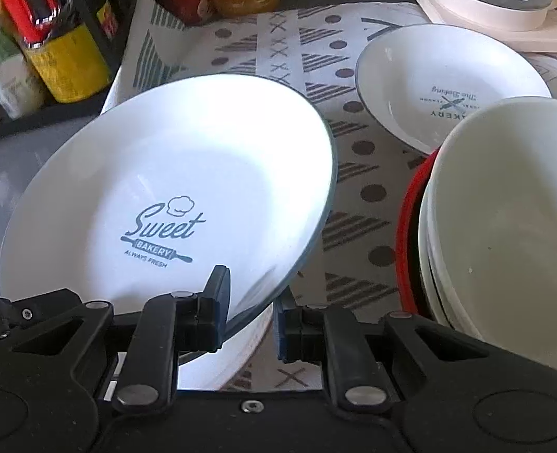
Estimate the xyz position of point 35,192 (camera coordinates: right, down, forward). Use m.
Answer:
(-0.142, -0.017, 0.196)

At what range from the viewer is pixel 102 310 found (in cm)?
8.7

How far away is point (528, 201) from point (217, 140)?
0.610 feet

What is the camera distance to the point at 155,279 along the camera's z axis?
0.597 ft

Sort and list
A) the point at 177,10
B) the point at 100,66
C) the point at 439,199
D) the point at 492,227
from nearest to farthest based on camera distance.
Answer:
the point at 439,199
the point at 492,227
the point at 100,66
the point at 177,10

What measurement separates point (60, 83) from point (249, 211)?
27.9 centimetres

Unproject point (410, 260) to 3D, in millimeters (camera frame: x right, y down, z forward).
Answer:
(57, 15, 162)

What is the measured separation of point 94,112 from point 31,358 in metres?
0.368

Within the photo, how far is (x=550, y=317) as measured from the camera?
0.186m

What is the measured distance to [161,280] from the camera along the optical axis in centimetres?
18.1

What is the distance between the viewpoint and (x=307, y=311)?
97 mm

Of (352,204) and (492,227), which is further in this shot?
(352,204)

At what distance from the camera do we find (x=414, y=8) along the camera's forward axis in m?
0.379

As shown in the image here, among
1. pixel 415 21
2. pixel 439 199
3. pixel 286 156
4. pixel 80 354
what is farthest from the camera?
pixel 415 21

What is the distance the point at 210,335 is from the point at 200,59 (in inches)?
14.00

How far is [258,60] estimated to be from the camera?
14.38 inches

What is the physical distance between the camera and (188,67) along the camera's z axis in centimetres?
37.5

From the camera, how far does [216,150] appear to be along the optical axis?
0.209 metres

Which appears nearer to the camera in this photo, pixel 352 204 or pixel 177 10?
pixel 352 204

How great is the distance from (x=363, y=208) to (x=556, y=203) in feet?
0.438

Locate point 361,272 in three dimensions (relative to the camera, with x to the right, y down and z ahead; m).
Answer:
(0.053, 0.030, 0.246)

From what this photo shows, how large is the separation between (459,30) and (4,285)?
41.0 centimetres

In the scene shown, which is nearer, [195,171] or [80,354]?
[80,354]
